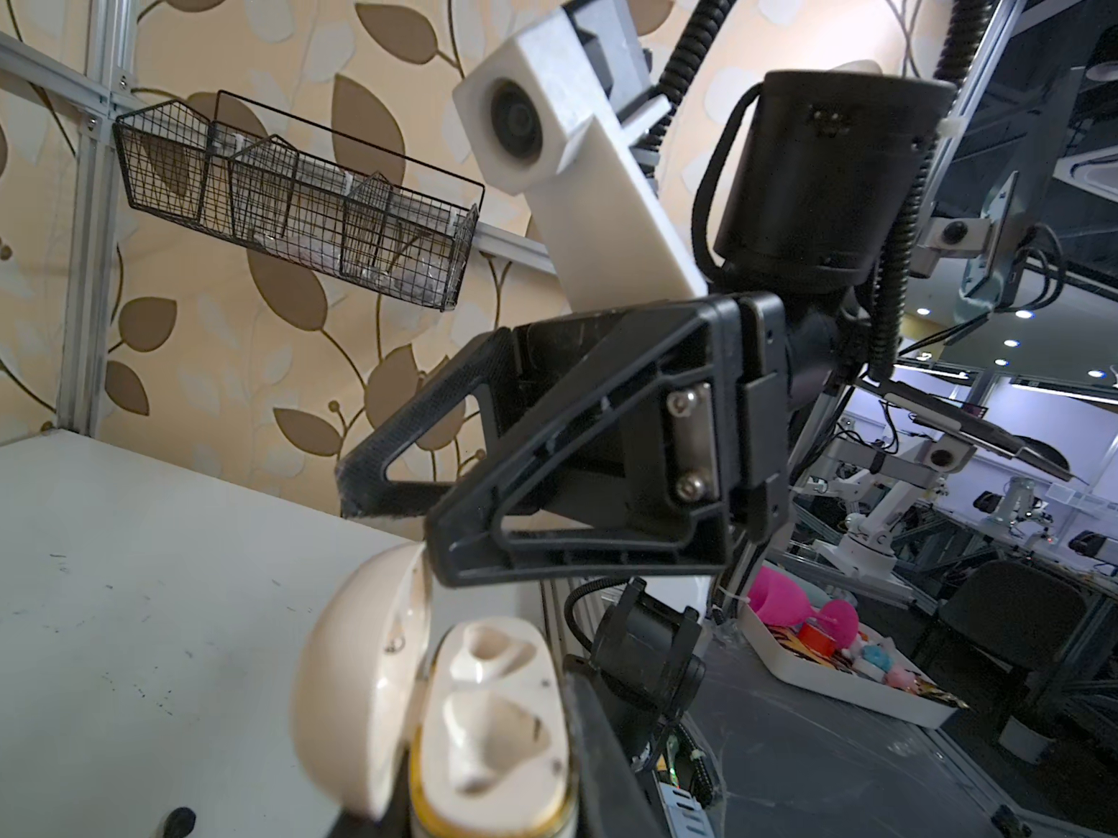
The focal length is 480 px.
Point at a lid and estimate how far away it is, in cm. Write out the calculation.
Location: (369, 636)
Edge pixels: (301, 658), (415, 685)
Apparent size = sqrt((415 - 301)^2 + (685 - 658)^2) = 117 px
Real size ≈ 1.7 cm
Distance = focal length * real size / apparent size = 480 * 1.7 / 117 = 7.0 cm
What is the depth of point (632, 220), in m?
0.143
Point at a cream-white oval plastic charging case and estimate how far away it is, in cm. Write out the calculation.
Location: (479, 726)
Edge pixels: (314, 626), (576, 818)
Apparent size = sqrt((576 - 314)^2 + (818 - 626)^2) = 325 px
Real size ≈ 4.4 cm
Distance = focal length * real size / apparent size = 480 * 4.4 / 325 = 6.5 cm
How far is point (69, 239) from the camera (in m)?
0.641
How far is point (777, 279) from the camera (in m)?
0.185
